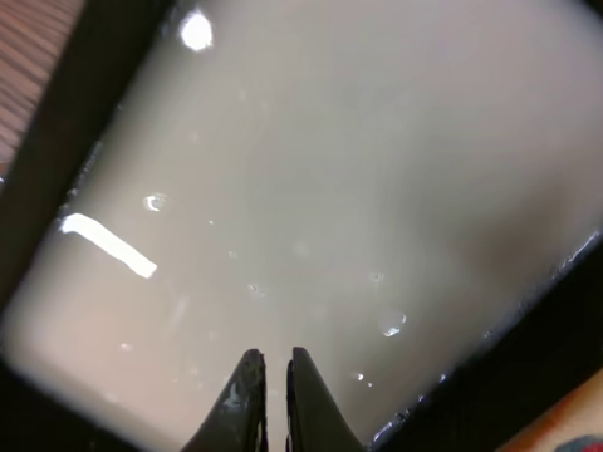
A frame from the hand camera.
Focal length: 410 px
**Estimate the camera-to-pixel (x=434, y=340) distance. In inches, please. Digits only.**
6.8

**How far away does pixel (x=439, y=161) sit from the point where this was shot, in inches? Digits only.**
6.0

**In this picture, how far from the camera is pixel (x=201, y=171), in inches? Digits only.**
6.2

